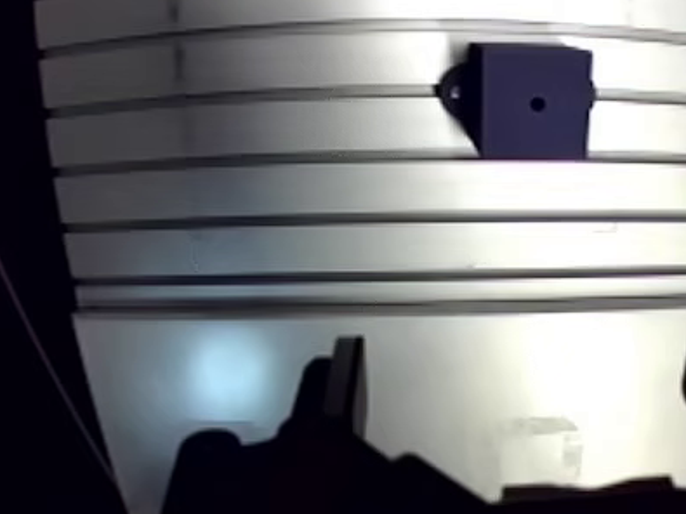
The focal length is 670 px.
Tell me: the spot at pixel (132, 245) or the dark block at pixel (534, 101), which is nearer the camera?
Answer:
dark block at pixel (534, 101)
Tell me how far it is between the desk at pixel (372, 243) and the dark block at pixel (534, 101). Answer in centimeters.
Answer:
17.8
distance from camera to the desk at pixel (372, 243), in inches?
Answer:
21.0
